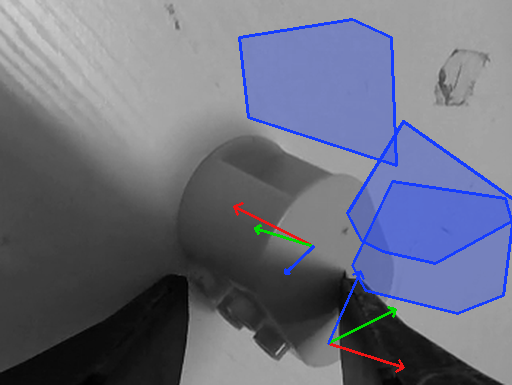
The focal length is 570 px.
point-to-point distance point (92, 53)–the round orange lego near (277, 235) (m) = 0.05
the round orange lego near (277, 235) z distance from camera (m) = 0.12
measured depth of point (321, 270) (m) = 0.14
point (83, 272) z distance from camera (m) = 0.13
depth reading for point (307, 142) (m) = 0.17
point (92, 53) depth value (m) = 0.11
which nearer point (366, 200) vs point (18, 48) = point (18, 48)
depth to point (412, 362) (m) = 0.09
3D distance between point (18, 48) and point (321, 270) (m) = 0.08
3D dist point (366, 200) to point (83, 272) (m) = 0.07
